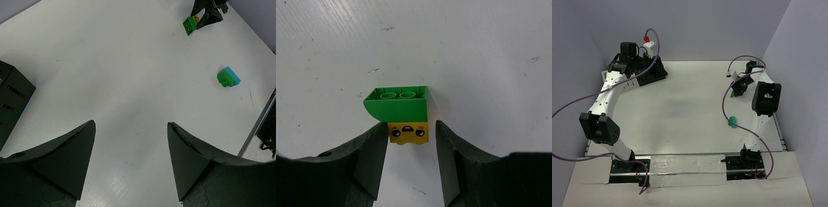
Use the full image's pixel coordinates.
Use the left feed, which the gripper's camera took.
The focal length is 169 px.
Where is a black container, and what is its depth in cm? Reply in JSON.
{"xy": [11, 99], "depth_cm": 30.1}
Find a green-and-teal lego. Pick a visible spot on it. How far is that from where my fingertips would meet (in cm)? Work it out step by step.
Where the fingertips would meet: pixel (130, 124), depth ≈ 14.9 cm
Green-and-teal lego: pixel (227, 77), depth ≈ 51.7 cm
Ahead = object depth - fingertip depth = 51.7 - 14.9 = 36.8 cm
Right of the fingertips ≈ 28.5 cm
Down from the fingertips ≈ -10.0 cm
Distance = √(ahead² + right² + down²) = √(36.8² + 28.5² + (-10.0)²) = 47.6 cm
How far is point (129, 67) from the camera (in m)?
0.464
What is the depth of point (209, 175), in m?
0.065
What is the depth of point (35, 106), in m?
0.381
